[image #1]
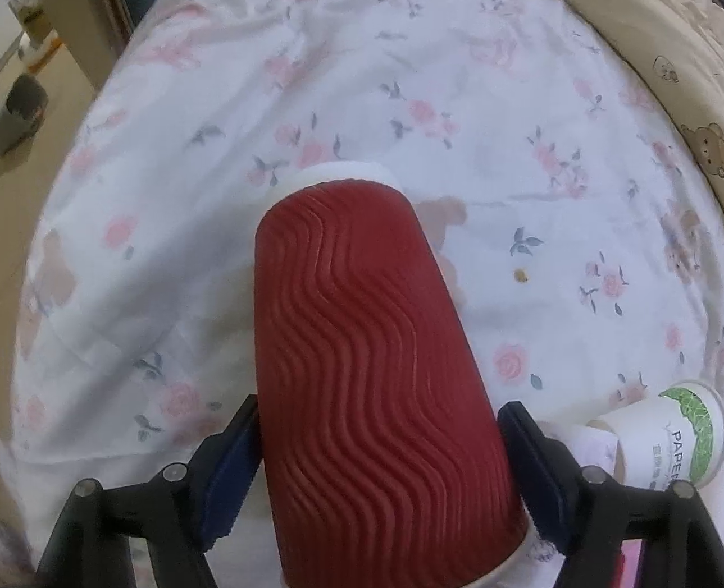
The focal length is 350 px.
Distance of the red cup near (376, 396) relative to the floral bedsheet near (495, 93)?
21.0 centimetres.
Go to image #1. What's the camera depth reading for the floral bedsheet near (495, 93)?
19.0 centimetres.
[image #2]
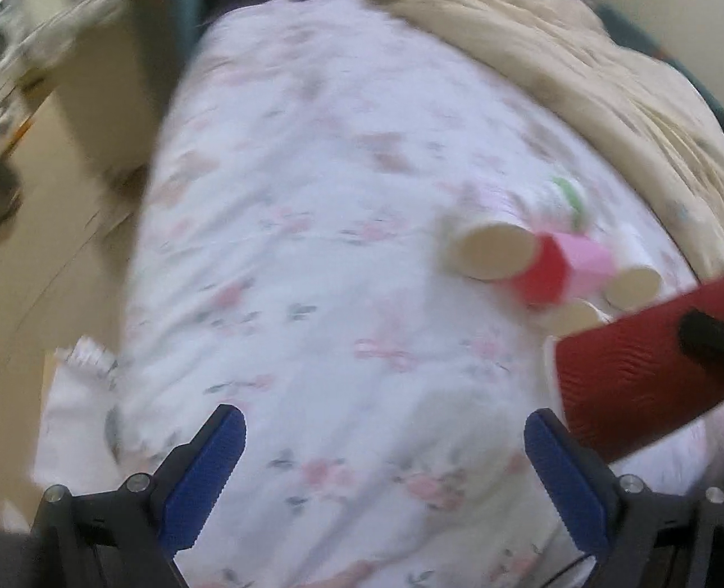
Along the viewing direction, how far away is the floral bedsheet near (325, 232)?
27.7 centimetres.
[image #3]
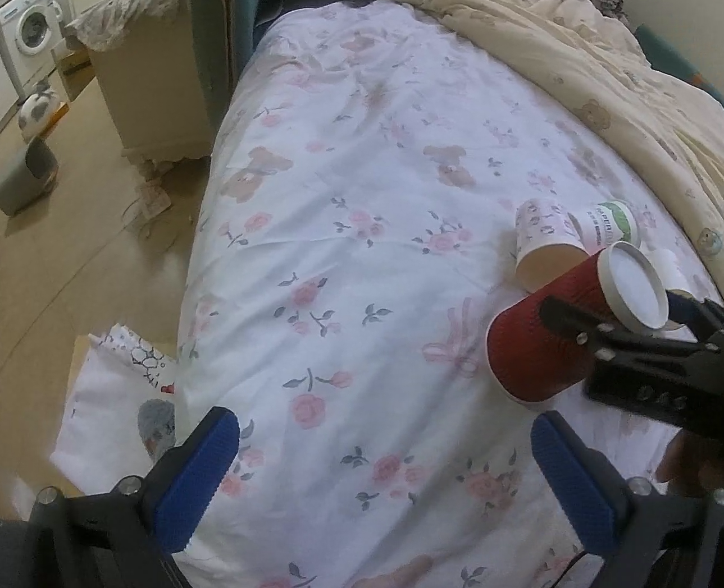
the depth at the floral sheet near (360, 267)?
26.6 centimetres.
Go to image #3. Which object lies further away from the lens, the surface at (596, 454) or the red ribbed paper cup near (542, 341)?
The red ribbed paper cup near (542, 341).
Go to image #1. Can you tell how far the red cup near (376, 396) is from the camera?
8.0 centimetres.
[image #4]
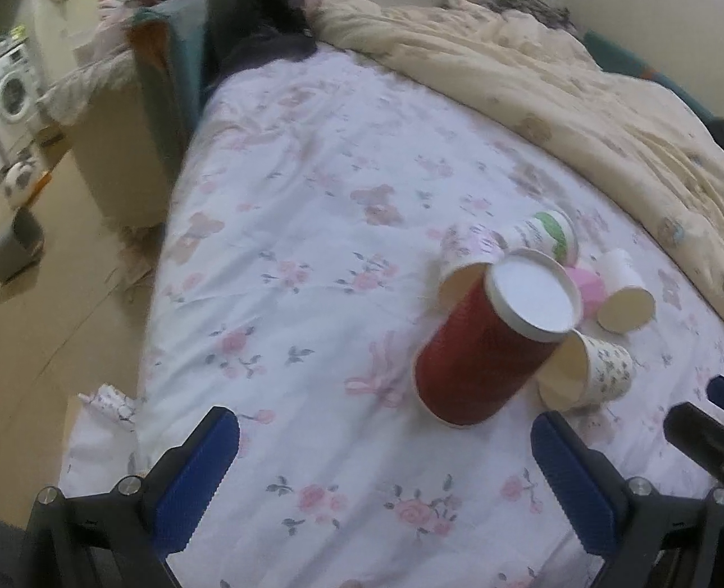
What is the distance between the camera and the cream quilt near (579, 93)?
63.0 centimetres.
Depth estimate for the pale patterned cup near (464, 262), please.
26.5 centimetres.
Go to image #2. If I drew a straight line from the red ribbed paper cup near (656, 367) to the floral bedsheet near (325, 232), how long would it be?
24.6 centimetres.
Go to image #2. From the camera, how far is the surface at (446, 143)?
36.6 centimetres.
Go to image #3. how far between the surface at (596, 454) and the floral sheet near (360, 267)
21.5 centimetres.
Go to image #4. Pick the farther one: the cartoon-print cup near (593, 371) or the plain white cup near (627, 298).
The plain white cup.
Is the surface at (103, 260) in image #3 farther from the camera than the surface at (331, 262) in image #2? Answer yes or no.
Yes.
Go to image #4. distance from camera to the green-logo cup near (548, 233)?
29.8 centimetres.
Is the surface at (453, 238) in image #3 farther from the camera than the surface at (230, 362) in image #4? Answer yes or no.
Yes.
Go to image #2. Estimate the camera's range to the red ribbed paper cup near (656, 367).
11.2 centimetres.
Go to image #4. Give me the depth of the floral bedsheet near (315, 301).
29.6 centimetres.
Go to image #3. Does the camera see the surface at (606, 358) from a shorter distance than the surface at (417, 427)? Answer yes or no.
Yes.
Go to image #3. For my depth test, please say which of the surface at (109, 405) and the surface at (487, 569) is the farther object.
The surface at (109, 405).
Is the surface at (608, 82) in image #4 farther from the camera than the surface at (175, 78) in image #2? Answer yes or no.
Yes.
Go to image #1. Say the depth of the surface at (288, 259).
10.8 centimetres.
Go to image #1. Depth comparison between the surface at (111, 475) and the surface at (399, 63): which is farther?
The surface at (399, 63).
